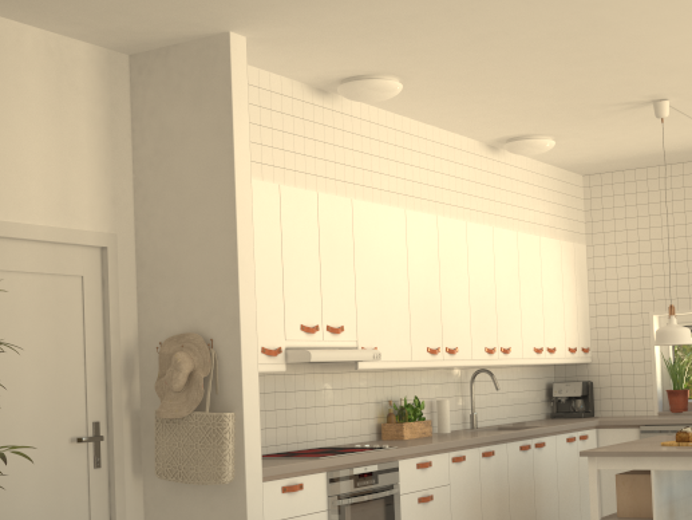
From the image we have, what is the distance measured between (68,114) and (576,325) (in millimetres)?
5138

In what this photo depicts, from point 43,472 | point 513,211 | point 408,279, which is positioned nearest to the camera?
point 43,472

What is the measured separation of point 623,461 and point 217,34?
3.16 meters

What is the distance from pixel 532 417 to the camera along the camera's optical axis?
366 inches

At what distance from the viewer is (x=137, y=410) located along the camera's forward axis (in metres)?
5.56

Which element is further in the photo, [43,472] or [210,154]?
[210,154]

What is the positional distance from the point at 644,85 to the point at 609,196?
2.96 meters

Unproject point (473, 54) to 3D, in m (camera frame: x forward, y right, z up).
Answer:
(5.94, 0.63, 1.01)

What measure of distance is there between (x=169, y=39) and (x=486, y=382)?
4116 mm

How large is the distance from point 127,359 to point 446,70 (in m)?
2.22

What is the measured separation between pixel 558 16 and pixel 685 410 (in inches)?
186

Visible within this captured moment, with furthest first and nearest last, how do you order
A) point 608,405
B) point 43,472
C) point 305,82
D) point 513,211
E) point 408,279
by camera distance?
1. point 608,405
2. point 513,211
3. point 408,279
4. point 305,82
5. point 43,472

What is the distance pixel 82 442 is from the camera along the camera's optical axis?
17.4ft

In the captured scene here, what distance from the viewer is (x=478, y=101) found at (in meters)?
6.95

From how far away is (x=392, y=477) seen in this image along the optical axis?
634 centimetres

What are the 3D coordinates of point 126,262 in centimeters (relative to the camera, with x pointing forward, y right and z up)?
(560, -103, -1)

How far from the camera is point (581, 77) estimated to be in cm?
647

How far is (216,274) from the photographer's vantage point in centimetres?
538

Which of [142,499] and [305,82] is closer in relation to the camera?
[142,499]

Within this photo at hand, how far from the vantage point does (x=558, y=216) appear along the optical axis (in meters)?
9.24

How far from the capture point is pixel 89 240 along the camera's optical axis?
17.7 ft

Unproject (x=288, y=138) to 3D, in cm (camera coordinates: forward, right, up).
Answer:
(623, -30, 63)

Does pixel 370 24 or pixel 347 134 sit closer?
pixel 370 24
